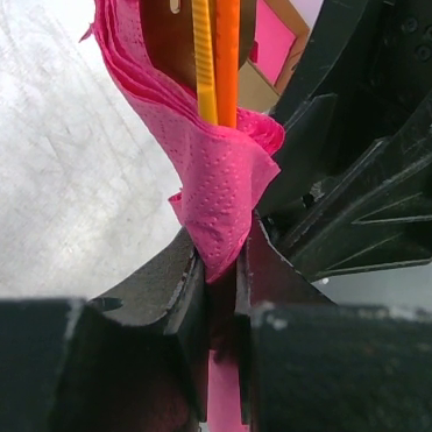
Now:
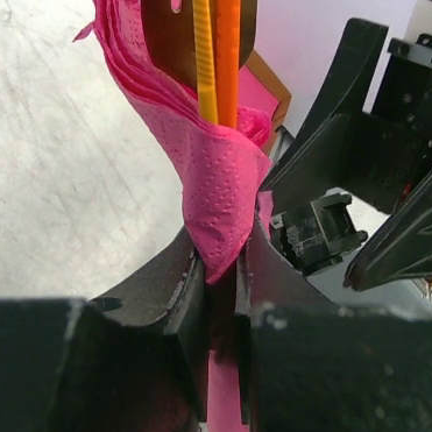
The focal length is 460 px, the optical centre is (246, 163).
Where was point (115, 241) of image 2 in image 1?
[116, 191]
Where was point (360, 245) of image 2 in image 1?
hidden
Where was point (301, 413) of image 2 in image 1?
on the gripper
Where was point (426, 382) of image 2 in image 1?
on the gripper
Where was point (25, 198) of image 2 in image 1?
[8, 141]
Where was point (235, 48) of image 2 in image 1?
moved
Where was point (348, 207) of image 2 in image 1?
hidden
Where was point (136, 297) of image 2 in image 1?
on the gripper
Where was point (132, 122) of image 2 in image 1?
hidden
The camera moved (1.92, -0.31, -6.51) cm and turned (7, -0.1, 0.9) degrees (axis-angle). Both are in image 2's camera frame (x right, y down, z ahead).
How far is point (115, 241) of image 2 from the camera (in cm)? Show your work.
Match in image 1: (116, 191)
Lens distortion: small
Corrected for the turn = (116, 191) rotated by (-7, 0.1, -0.9) degrees = (116, 250)
Shift in y = 250 − 241 = 9 px, too small to triangulate
Depth ≈ 46.5 cm
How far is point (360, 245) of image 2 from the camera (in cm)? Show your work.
Match in image 1: hidden, so can't triangulate
Depth ≈ 50.3 cm
